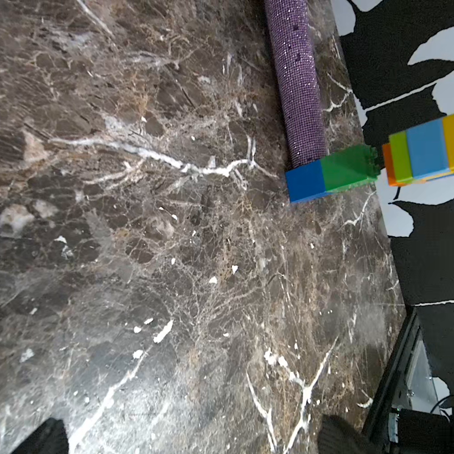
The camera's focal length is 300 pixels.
My fingers vs the glittery purple cylinder at (296, 82): how far apart, left to right? Answer in a sentence. -> Compared with the fingertips, the glittery purple cylinder at (296, 82) sits off to the side by 11.5 centimeters to the right.
How much should the hand move up or down, in its own frame, to line up with the glittery purple cylinder at (296, 82)? Answer in a sentence. -> The TCP, moving up or down in the tool frame to center on the glittery purple cylinder at (296, 82), needs to go 10.0 centimeters up.
what depth is the glittery purple cylinder at (296, 82) at
Answer in a sentence. -> From the viewpoint of this photo, the glittery purple cylinder at (296, 82) is 31.9 centimeters away.
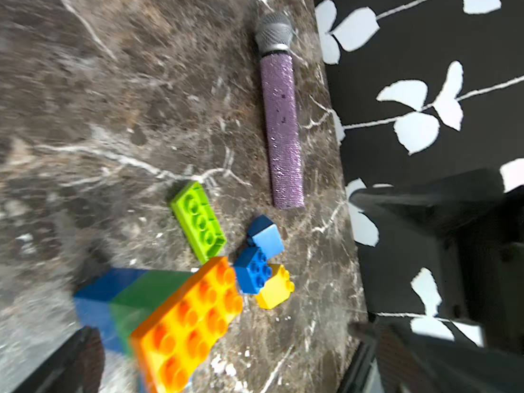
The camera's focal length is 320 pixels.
My fingers vs the green-and-blue stem at (127, 300): how far apart, left to right? Answer in a sentence. -> Compared with the fingertips, the green-and-blue stem at (127, 300) sits off to the side by 5.7 centimeters to the left.
what depth is the green-and-blue stem at (127, 300) at
Answer in a sentence. -> From the viewpoint of this photo, the green-and-blue stem at (127, 300) is 16.9 centimeters away.
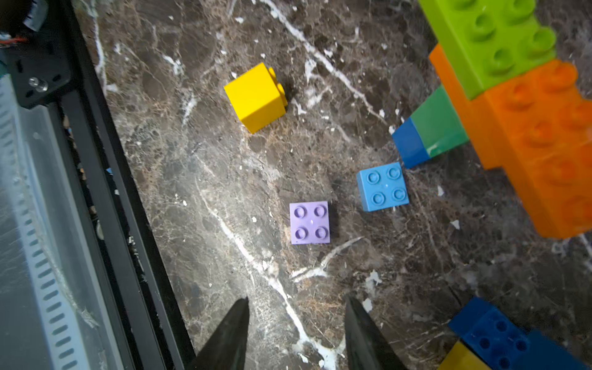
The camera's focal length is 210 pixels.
My fingers vs the light-blue brick at (382, 187): how far apart, left to right? Answer in a sentence. -> Compared with the fingertips, the light-blue brick at (382, 187) sits off to the side by 7.0 centimeters to the right.
what depth is the dark-blue brick at (493, 336) at
Answer in a sentence. -> From the viewpoint of this photo, the dark-blue brick at (493, 336) is 14.8 centimeters away.
